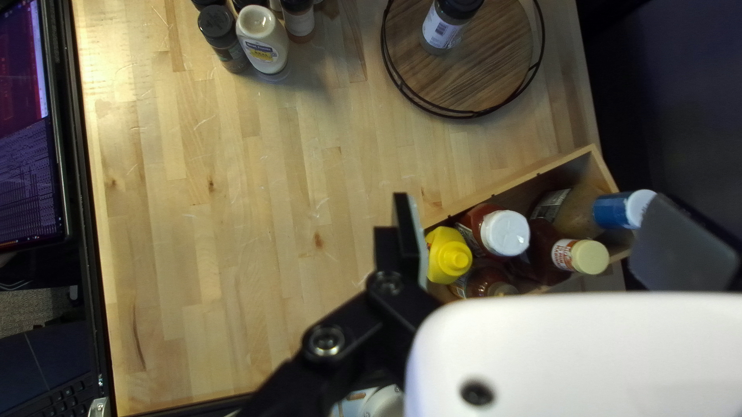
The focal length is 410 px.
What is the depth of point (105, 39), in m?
0.587
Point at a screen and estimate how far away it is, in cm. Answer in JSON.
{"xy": [27, 124], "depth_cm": 58.0}
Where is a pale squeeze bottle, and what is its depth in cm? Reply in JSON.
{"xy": [263, 43], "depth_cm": 48.3}
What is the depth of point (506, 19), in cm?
61.3
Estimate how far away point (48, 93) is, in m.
0.561
